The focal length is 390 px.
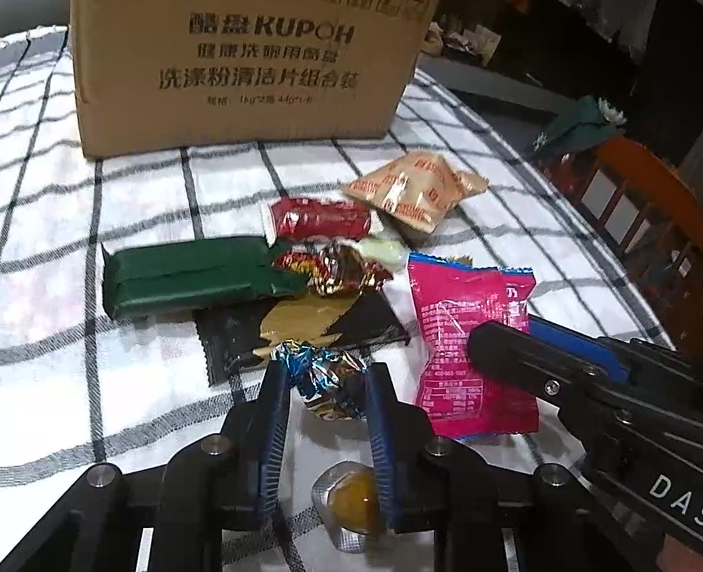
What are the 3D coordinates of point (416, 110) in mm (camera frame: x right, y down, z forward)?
(69, -180, 366)

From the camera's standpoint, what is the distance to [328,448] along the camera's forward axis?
0.456 feet

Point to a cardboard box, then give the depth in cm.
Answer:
(243, 43), 18.2 cm

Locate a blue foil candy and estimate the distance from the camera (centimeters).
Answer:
[325,382], 11.5 centimeters

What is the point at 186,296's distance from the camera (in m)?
0.140

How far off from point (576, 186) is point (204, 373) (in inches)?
22.70

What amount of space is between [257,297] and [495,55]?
290.0 centimetres

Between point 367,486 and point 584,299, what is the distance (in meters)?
0.219

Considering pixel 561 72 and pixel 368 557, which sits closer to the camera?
pixel 368 557

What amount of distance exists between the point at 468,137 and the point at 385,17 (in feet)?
0.616

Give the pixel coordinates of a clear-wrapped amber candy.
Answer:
[353, 495]

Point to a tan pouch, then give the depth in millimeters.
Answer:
(413, 191), 215 millimeters

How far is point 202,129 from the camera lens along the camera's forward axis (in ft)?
0.721

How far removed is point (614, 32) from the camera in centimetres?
255.0

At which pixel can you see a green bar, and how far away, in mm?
[194,275], 148 mm

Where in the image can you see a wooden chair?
(657, 206)

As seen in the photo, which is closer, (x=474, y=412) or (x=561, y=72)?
(x=474, y=412)

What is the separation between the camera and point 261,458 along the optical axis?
76 millimetres

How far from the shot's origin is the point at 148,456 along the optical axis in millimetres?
115

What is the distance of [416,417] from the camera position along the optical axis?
0.093m

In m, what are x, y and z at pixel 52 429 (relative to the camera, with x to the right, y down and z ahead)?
(-0.112, 0.056, 0.105)

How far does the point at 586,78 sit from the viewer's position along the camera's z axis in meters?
2.754

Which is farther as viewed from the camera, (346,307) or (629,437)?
(346,307)
